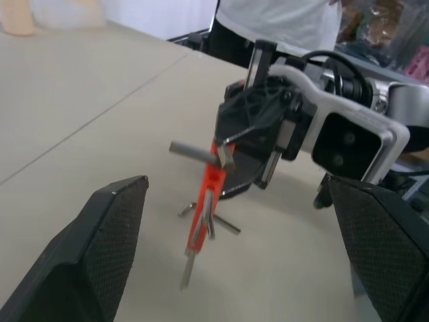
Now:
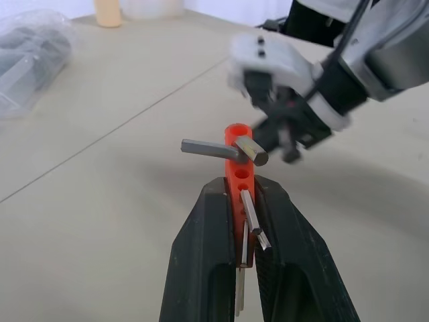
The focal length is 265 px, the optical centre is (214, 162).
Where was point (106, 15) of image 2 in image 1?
[16, 22]
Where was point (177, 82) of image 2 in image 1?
[103, 103]
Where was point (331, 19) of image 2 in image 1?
[248, 42]
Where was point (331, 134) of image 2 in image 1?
moved
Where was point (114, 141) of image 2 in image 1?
[36, 170]
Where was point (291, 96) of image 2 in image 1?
moved
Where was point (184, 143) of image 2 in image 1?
moved
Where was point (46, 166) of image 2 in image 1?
out of view
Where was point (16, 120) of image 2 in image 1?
out of view
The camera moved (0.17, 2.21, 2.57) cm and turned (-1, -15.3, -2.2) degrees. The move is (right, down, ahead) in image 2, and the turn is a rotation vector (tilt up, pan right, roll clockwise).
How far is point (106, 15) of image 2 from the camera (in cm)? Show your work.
Same point in image 1: (16, 22)
Lens distortion: small
Without the rotation = (16, 22) rotated by (1, 15.3, 2.2) degrees = (113, 31)
Shift in y = 31 - 15 = 16 px
Pixels from centre = 31 - 162 = -131 px
Depth = (focal length * move down - pixels from centre * move ahead) / shift = (265 * 2.21 - (-131) * 2.57) / 16 = (585.65 - (-336.67)) / 16 = 922.32 / 16 = 57.6 cm
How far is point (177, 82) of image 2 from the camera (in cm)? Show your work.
Same point in image 1: (103, 103)
Lens distortion: small
Without the rotation = (103, 103) rotated by (1, 15.3, 2.2) degrees = (181, 100)
Shift in y = 100 - 82 = 18 px
Pixels from centre = 100 - 162 = -62 px
Depth = (focal length * move down - pixels from centre * move ahead) / shift = (265 * 2.21 - (-62) * 2.57) / 18 = (585.65 - (-159.34)) / 18 = 744.99 / 18 = 41.4 cm
